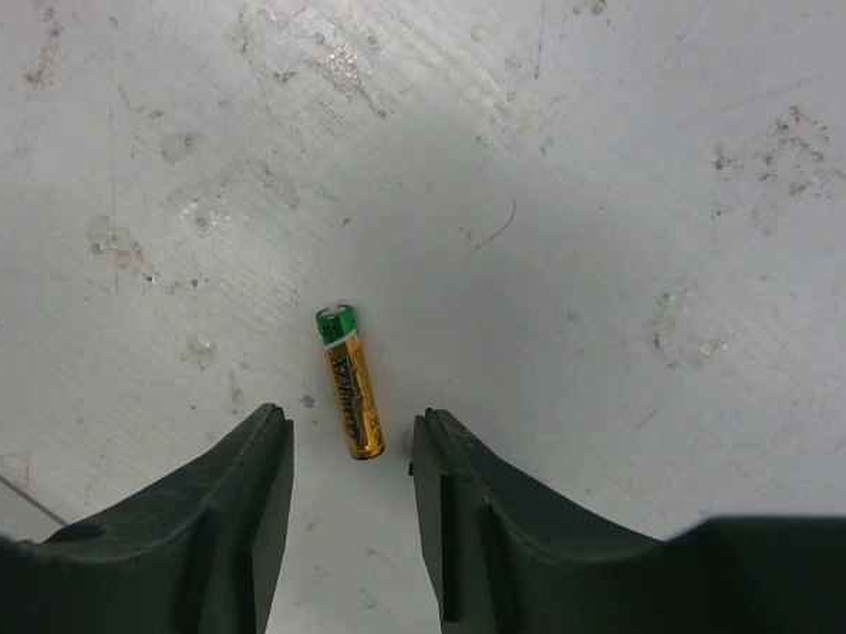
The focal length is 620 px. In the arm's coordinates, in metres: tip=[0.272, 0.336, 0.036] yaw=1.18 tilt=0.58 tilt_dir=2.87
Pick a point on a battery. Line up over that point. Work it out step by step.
Battery: at (350, 381)
Going straight down, the gripper lands at: (357, 389)
Gap right in the image ~ -0.002 m
Gap up in the image ~ 0.002 m
Image right, in the arm's axes = (cos(yaw), sin(yaw)) = (cos(1.18), sin(1.18)) = (0.381, 0.925)
Image up, in the arm's axes = (-sin(yaw), cos(yaw)) = (-0.925, 0.381)
Move = gap right * image right + gap up * image up = -0.002 * (0.381, 0.925) + 0.002 * (-0.925, 0.381) = (-0.003, -0.001) m
New position = tip + move = (0.272, 0.336) + (-0.003, -0.001) = (0.269, 0.335) m
Distance to move = sqrt((-0.003)**2 + (-0.001)**2) = 0.003 m
Lined up before the move (within 0.02 m)? 0.003 < 0.02, so yes
